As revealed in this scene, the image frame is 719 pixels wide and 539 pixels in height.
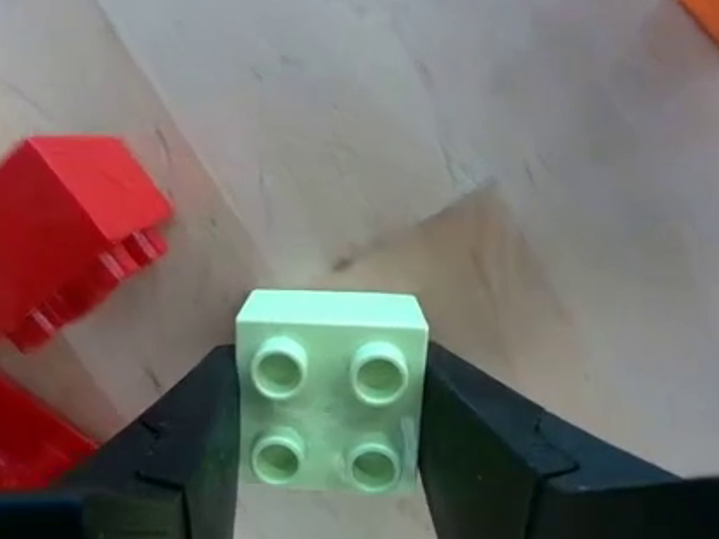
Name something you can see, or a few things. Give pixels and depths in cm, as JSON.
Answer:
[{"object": "pale green two-by-two brick", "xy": [334, 387], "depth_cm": 9.5}]

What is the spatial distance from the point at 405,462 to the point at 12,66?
0.339ft

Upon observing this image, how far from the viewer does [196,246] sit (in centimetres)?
10.8

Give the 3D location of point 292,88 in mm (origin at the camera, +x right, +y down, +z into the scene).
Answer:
(-12, -33, 102)

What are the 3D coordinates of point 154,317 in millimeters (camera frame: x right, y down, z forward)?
(-42, 10, 111)

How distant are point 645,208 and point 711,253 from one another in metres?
0.015

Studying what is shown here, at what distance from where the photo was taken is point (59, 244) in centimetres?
7.7

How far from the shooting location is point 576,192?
10.7 cm

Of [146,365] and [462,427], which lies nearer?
[462,427]

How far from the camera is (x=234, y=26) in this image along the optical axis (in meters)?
0.100

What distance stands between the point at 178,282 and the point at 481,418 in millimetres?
63

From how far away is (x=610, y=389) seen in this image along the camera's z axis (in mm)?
115

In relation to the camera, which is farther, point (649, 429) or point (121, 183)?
point (649, 429)

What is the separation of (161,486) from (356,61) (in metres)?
0.077

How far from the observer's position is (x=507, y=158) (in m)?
0.105

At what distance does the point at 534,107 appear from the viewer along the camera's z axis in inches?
4.08

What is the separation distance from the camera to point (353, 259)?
0.109 meters
